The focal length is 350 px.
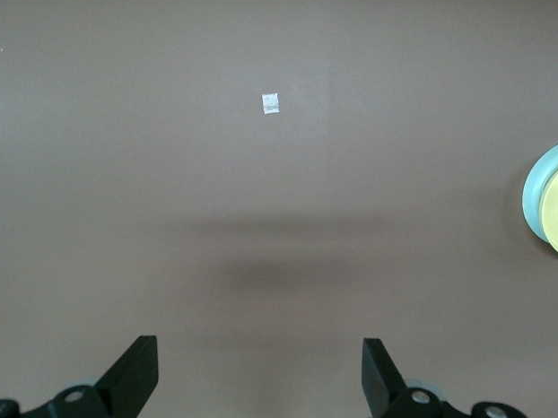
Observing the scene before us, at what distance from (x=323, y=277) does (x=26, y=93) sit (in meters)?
0.56

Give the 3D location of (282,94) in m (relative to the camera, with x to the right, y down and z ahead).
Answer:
(0.005, -0.177, 0.541)

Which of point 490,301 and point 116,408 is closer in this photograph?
point 116,408

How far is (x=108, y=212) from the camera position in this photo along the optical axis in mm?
580

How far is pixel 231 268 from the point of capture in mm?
592

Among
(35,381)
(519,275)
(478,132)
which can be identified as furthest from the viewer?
(35,381)

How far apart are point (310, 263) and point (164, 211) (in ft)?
0.85

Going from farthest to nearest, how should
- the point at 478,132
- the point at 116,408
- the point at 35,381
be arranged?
the point at 35,381, the point at 478,132, the point at 116,408

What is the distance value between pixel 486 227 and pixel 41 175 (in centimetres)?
74.1

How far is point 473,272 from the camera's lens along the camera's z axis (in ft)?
1.92

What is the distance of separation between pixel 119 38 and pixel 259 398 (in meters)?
0.65

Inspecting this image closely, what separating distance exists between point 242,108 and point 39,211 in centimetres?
38.1

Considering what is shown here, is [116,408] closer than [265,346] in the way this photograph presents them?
Yes

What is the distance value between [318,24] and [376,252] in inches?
14.58

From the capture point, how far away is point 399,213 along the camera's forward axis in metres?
0.57

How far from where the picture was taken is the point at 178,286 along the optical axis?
0.60m

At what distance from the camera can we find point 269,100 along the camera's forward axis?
54.3cm

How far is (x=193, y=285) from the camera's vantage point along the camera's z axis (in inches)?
23.60

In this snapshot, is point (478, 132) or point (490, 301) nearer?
point (478, 132)

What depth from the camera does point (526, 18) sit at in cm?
51.4

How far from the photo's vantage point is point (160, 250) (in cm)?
59.0

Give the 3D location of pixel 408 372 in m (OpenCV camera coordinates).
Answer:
(0.235, 0.296, 0.618)

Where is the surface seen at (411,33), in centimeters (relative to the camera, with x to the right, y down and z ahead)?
(19.9, -26.4, 52.1)
